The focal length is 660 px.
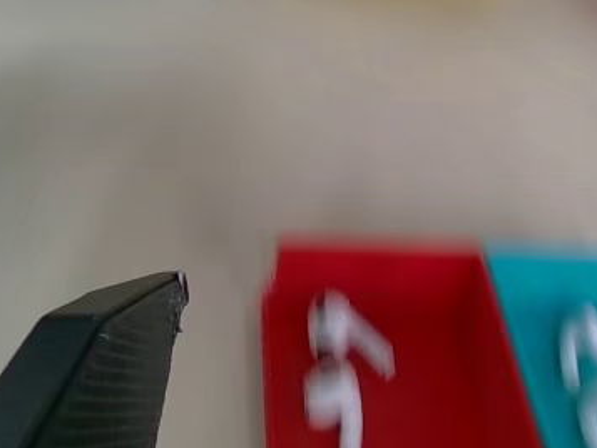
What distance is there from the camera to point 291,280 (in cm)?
25.7

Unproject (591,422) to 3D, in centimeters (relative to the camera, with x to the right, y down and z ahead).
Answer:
(11.1, 7.6, 23.7)

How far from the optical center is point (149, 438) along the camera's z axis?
0.089 meters

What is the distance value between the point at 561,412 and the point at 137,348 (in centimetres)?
20.6

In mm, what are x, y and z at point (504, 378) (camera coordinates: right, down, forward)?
(73, 56, 228)

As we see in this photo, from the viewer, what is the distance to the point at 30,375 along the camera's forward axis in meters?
0.068

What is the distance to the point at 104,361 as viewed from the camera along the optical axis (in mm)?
75

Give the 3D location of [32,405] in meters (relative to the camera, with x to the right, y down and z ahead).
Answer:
(-0.025, 0.017, 0.065)

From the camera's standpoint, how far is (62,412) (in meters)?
0.066

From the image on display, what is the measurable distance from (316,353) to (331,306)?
0.019 m

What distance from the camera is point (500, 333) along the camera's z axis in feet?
0.762

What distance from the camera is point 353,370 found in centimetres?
25.2

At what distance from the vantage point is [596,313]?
27.3 cm

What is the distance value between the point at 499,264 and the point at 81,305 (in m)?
0.199

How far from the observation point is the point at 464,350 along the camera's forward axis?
0.263 meters
